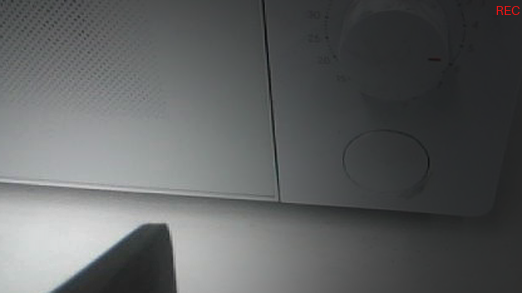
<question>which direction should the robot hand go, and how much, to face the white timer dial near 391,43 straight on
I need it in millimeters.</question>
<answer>right 15 millimetres and up 19 millimetres</answer>
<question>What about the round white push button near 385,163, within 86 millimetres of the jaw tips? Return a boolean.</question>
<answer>false</answer>
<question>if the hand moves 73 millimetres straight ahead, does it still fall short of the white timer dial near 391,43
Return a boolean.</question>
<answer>true</answer>
